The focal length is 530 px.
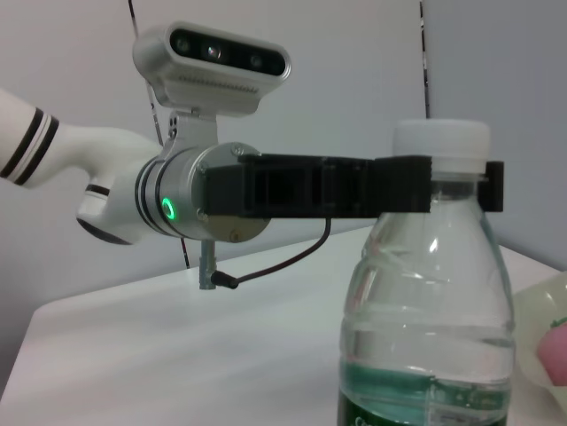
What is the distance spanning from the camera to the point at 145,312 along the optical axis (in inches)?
25.90

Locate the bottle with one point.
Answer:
(428, 311)

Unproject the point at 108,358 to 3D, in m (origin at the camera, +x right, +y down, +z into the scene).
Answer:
(-0.188, 0.149, 0.561)

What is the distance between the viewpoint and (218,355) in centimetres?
53.4

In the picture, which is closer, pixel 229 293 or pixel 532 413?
pixel 532 413

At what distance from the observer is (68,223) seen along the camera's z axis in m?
0.723

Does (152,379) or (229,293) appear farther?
(229,293)

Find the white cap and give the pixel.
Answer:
[441, 145]

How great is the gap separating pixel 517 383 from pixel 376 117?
0.473 metres

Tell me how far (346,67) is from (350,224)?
0.785 ft

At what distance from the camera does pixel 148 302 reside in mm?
687

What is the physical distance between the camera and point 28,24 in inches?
25.81

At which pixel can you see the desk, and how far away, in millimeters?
(176, 347), 562 millimeters

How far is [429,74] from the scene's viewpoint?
81.1 centimetres

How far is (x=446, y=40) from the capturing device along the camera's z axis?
751 millimetres

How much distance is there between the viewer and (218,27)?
28.27 inches

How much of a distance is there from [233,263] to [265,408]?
0.356m

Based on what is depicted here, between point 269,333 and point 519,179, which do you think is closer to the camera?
point 269,333

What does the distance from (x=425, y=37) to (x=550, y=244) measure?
353 mm

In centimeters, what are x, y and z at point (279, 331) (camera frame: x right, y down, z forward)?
(-1.1, 12.3, 56.3)
